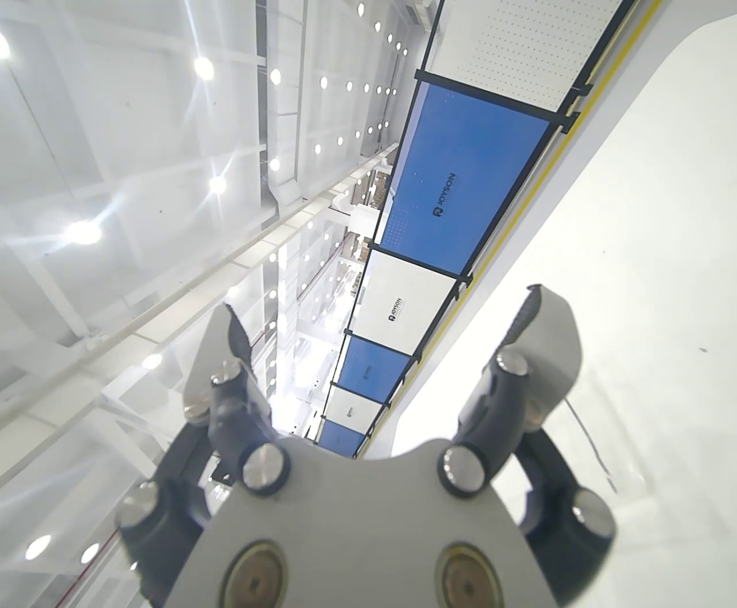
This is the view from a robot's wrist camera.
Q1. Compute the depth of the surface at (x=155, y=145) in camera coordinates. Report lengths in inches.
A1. Roughly 103.0 inches.

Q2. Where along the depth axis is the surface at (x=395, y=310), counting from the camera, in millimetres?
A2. Roughly 2479 millimetres.

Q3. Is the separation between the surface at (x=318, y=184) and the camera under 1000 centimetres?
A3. Yes.

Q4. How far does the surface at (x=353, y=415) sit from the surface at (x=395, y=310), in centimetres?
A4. Roughly 161.9 centimetres.

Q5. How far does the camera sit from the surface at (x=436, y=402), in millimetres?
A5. Roughly 619 millimetres.

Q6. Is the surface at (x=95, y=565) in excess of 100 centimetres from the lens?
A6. Yes.

